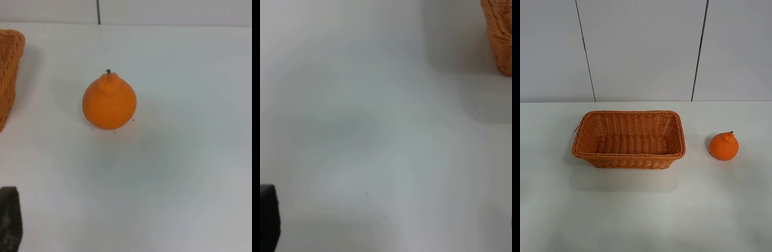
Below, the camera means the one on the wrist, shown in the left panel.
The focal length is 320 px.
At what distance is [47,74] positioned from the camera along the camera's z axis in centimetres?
59.6

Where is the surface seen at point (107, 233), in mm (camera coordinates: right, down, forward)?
(-22, 130, 382)

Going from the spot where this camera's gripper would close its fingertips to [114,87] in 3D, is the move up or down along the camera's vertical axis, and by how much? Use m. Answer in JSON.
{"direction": "up", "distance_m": 0.086}

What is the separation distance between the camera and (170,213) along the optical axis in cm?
39.3

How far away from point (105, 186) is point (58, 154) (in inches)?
3.65

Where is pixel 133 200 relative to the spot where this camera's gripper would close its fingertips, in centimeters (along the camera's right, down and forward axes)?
(0.3, 6.5, 28.9)

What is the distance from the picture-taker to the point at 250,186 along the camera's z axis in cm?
40.8

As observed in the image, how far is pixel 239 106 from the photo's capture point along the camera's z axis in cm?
50.2

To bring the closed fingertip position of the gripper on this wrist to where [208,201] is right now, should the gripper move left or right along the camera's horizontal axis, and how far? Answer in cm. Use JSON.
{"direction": "right", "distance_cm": 9.8}

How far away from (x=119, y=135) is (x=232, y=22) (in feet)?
1.221

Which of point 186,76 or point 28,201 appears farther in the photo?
point 186,76

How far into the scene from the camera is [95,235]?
38.2 centimetres

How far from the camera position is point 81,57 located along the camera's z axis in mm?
623

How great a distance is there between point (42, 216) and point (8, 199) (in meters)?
0.317

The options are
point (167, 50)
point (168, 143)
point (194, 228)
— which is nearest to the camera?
point (194, 228)

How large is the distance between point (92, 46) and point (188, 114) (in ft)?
0.863

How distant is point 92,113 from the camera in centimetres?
46.4

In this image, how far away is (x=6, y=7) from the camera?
0.708 meters

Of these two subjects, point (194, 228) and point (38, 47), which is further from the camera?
point (38, 47)

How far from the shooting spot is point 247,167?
42.7 centimetres

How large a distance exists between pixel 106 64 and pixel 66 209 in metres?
0.298

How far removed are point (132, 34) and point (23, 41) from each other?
24.2 cm

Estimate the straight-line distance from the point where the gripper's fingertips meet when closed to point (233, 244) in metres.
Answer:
0.288

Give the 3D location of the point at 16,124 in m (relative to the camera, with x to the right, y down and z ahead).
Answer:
(-0.176, -0.002, 0.513)

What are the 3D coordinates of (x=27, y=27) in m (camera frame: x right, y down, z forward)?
(-0.219, -0.219, 0.713)

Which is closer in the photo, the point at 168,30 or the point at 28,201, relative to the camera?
the point at 28,201

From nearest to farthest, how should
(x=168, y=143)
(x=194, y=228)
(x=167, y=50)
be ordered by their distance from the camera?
(x=194, y=228)
(x=168, y=143)
(x=167, y=50)
